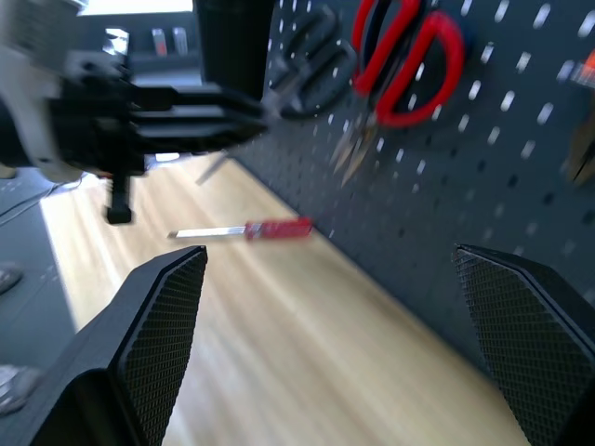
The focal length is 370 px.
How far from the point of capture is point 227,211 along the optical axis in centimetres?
50.5

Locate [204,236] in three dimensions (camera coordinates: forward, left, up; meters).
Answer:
(0.465, 0.113, -0.017)

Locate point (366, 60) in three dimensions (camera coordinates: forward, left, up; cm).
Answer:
(27.8, -5.6, 12.4)

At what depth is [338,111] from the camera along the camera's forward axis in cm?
34.6

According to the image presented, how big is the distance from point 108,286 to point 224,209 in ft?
0.58

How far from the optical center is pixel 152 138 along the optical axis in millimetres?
191

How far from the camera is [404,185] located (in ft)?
1.02

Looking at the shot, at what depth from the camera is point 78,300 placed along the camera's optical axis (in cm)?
38.7

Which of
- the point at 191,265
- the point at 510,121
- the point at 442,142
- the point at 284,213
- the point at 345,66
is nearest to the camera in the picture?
the point at 191,265

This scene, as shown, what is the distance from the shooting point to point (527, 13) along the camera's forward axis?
0.19 m

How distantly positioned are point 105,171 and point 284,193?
1.051ft

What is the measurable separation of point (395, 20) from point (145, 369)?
0.24 metres

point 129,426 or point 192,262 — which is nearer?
point 129,426

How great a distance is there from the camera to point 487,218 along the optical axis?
257mm

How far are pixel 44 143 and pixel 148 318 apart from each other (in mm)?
148

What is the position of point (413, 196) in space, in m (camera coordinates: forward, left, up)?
(0.308, -0.101, 0.022)

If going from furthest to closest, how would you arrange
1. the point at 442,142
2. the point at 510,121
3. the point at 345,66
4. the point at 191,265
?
the point at 345,66, the point at 442,142, the point at 510,121, the point at 191,265

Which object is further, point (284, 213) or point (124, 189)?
point (284, 213)

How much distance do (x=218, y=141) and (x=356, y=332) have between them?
0.24 metres

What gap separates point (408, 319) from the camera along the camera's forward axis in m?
0.37

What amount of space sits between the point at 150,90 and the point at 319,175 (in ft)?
0.81

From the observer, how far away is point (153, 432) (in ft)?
0.23
